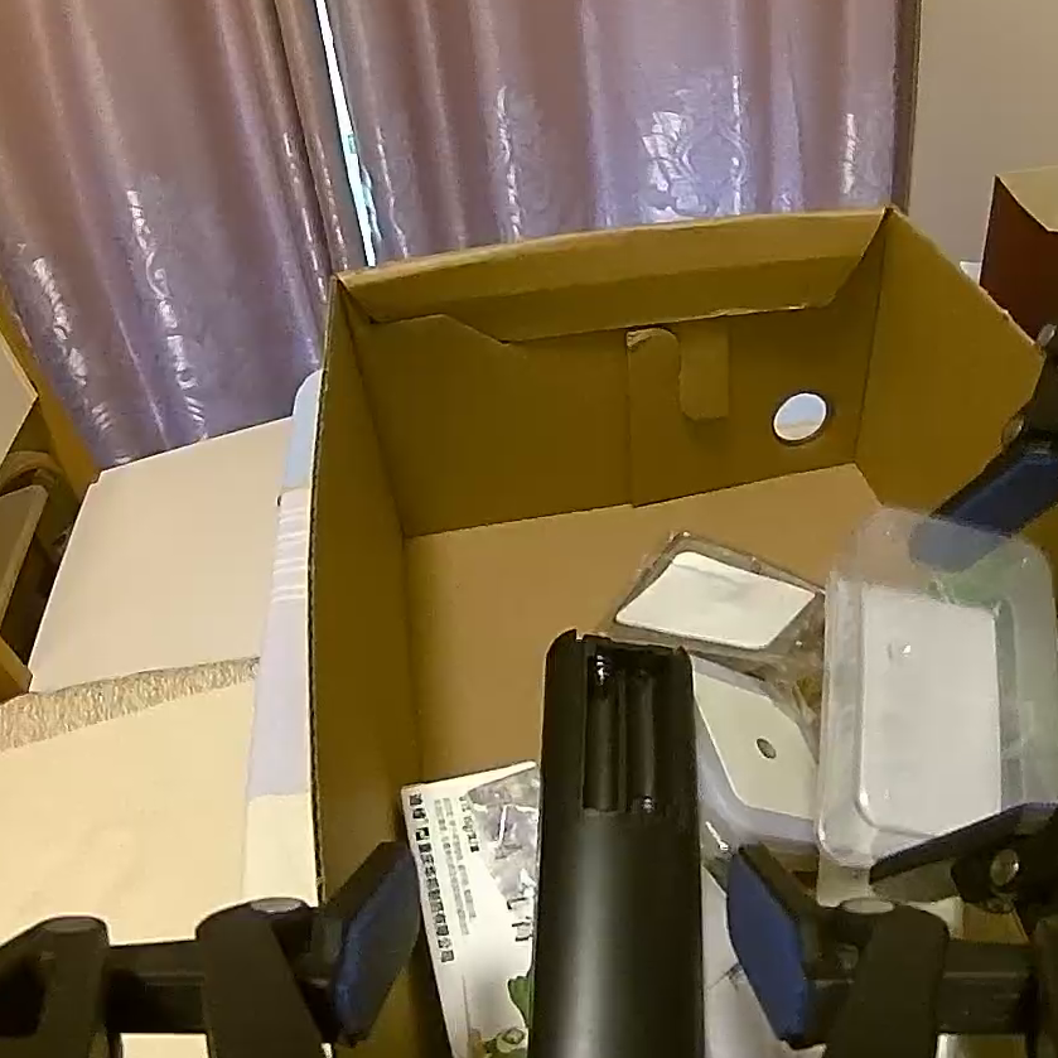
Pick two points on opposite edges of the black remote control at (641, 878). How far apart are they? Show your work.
Actual span ~ 3.8 cm
Endpoints: (537, 878), (701, 878)
Apparent span = 701 - 537 = 164 px
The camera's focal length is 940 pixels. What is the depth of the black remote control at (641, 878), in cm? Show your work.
Depth = focal length * actual span / apparent span = 940 * 3.8 / 164 = 21.8 cm
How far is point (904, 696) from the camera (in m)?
0.204
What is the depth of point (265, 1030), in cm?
7.3
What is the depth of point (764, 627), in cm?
29.5
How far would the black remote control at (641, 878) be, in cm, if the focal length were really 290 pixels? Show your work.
Depth = focal length * actual span / apparent span = 290 * 3.8 / 164 = 6.7 cm
